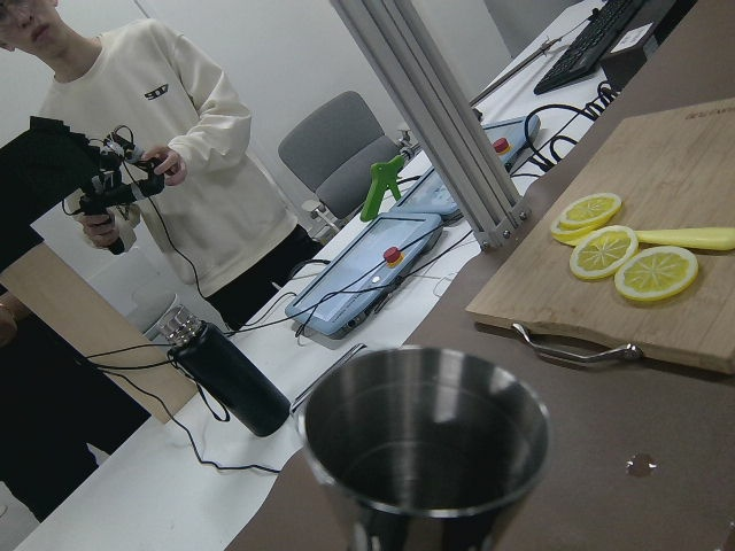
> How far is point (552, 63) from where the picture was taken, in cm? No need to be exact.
133
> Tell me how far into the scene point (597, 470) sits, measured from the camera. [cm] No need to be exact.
34
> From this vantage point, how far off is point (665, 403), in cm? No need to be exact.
34
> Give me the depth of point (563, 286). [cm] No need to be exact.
46
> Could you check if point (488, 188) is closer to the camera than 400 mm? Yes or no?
no
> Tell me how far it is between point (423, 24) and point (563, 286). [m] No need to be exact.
0.29
